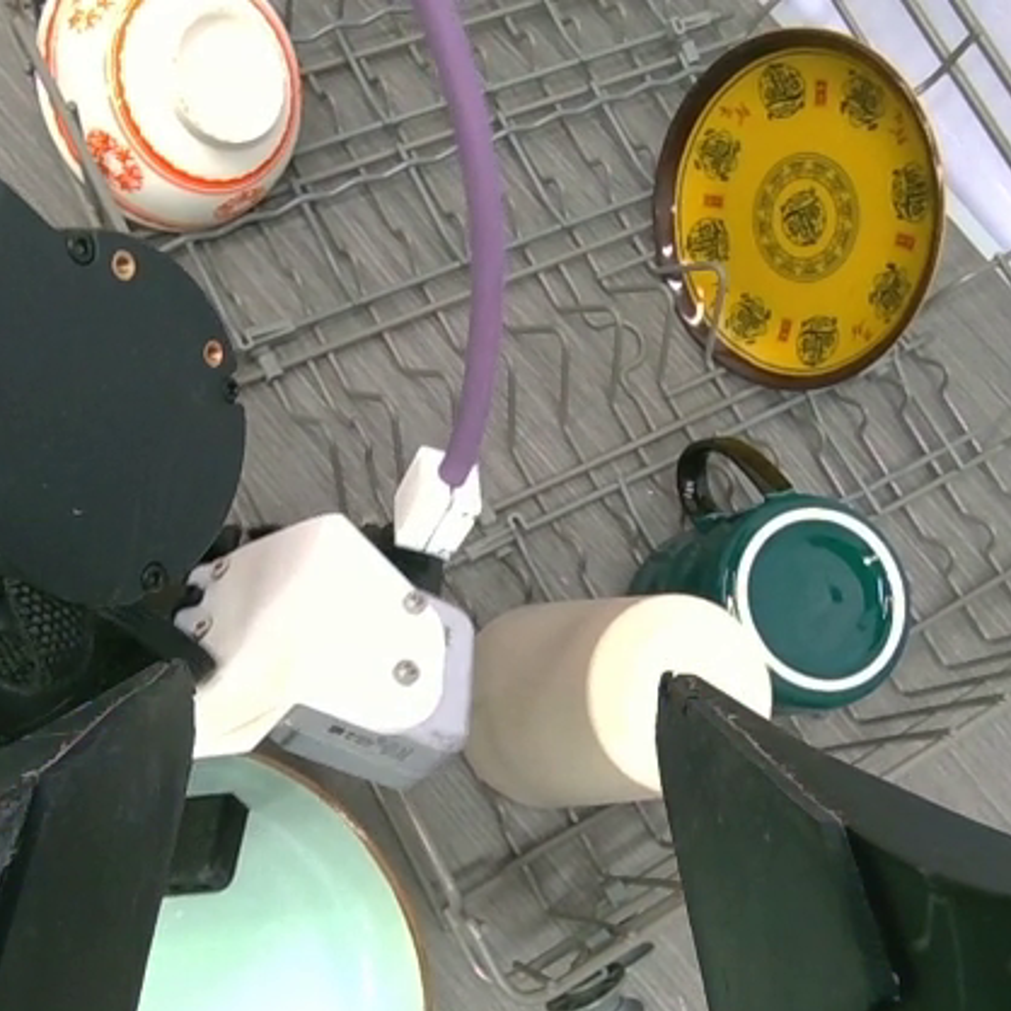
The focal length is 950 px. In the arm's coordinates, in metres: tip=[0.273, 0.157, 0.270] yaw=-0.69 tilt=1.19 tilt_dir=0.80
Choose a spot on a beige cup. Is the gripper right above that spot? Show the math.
Beige cup: at (567, 671)
Where the gripper would land: (372, 739)
Gap right in the picture ≈ 0.070 m
Gap up in the picture ≈ 0.033 m
Picture right, in the arm's axes = (cos(yaw), sin(yaw)) = (cos(-0.69), sin(-0.69)) = (0.771, -0.637)
Picture up, in the arm's axes = (-sin(yaw), cos(yaw)) = (0.637, 0.771)
Move = gap right × picture right + gap up × picture up = 0.070 × (0.771, -0.637) + 0.033 × (0.637, 0.771) = (0.075, -0.019) m
New position = tip + move = (0.273, 0.157) + (0.075, -0.019) = (0.348, 0.138) m
Distance to move = √(0.075² + (-0.019)²) = 0.077 m
Lined up (within 0.02 m)? 0.077 ≥ 0.02, so no
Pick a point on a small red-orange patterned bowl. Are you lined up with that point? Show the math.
Small red-orange patterned bowl: at (180, 85)
Where the gripper would land: (372, 739)
Gap right in the picture ≈ -0.067 m
Gap up in the picture ≈ 0.260 m
Picture right, in the arm's axes = (cos(yaw), sin(yaw)) = (cos(-0.69), sin(-0.69)) = (0.771, -0.637)
Picture up, in the arm's axes = (-sin(yaw), cos(yaw)) = (0.637, 0.771)
Move = gap right × picture right + gap up × picture up = -0.067 × (0.771, -0.637) + 0.260 × (0.637, 0.771) = (0.114, 0.243) m
New position = tip + move = (0.273, 0.157) + (0.114, 0.243) = (0.387, 0.400) m
Distance to move = √(0.114² + 0.243²) = 0.268 m
Lined up (within 0.02 m)? 0.268 ≥ 0.02, so no
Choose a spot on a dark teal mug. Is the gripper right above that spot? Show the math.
Dark teal mug: at (792, 562)
Where the gripper would land: (372, 739)
Gap right in the picture ≈ 0.169 m
Gap up in the picture ≈ 0.085 m
Picture right, in the arm's axes = (cos(yaw), sin(yaw)) = (cos(-0.69), sin(-0.69)) = (0.771, -0.637)
Picture up, in the arm's axes = (-sin(yaw), cos(yaw)) = (0.637, 0.771)
Move = gap right × picture right + gap up × picture up = 0.169 × (0.771, -0.637) + 0.085 × (0.637, 0.771) = (0.184, -0.042) m
New position = tip + move = (0.273, 0.157) + (0.184, -0.042) = (0.457, 0.115) m
Distance to move = √(0.184² + (-0.042)²) = 0.189 m
Lined up (within 0.02 m)? 0.189 ≥ 0.02, so no
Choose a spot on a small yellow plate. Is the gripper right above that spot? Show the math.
Small yellow plate: at (799, 175)
Where the gripper would land: (372, 739)
Gap right in the picture ≈ 0.196 m
Gap up in the picture ≈ 0.267 m
Picture right, in the arm's axes = (cos(yaw), sin(yaw)) = (cos(-0.69), sin(-0.69)) = (0.771, -0.637)
Picture up, in the arm's axes = (-sin(yaw), cos(yaw)) = (0.637, 0.771)
Move = gap right × picture right + gap up × picture up = 0.196 × (0.771, -0.637) + 0.267 × (0.637, 0.771) = (0.321, 0.081) m
New position = tip + move = (0.273, 0.157) + (0.321, 0.081) = (0.594, 0.238) m
Distance to move = √(0.321² + 0.081²) = 0.331 m
Lined up (within 0.02 m)? 0.331 ≥ 0.02, so no
